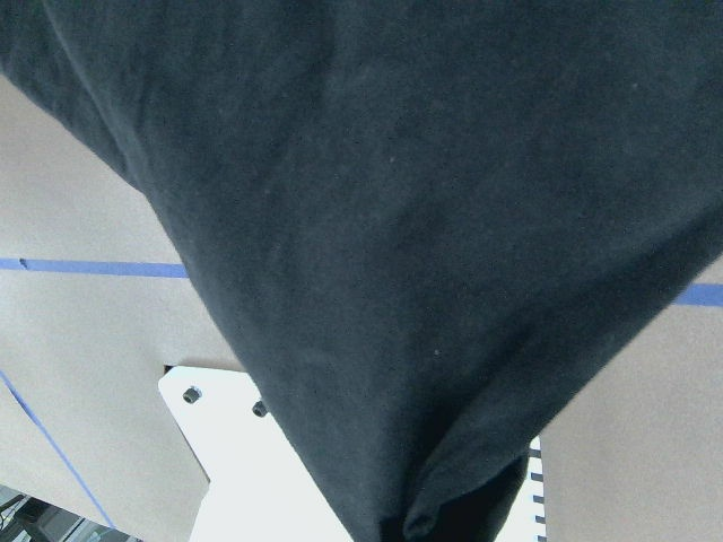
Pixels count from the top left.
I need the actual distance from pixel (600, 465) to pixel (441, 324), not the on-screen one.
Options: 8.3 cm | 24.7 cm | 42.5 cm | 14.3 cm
14.3 cm
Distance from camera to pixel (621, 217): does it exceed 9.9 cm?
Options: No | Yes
Yes
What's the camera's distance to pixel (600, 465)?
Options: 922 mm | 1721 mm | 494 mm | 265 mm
265 mm
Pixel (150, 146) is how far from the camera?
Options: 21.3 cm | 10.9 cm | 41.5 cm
21.3 cm
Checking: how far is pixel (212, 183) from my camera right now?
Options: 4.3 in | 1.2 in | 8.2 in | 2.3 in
8.2 in
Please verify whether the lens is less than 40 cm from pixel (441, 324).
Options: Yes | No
Yes
